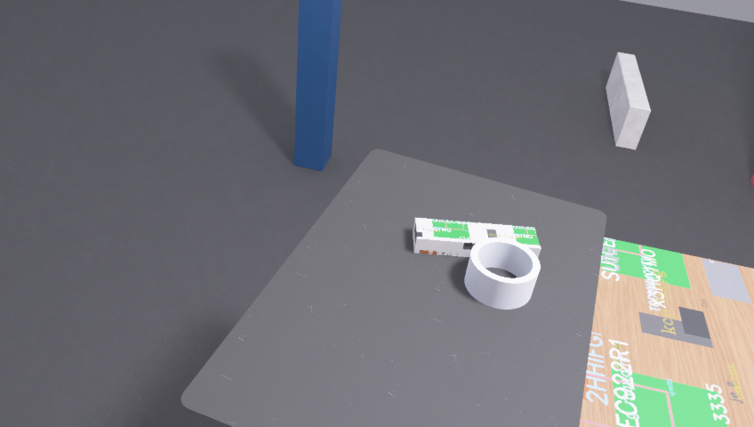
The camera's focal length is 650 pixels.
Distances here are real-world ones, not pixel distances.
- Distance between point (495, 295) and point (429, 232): 14 cm
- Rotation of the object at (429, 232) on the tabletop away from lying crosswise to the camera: 0 degrees
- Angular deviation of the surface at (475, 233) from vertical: 90 degrees
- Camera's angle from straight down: 54 degrees
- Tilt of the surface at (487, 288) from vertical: 0 degrees
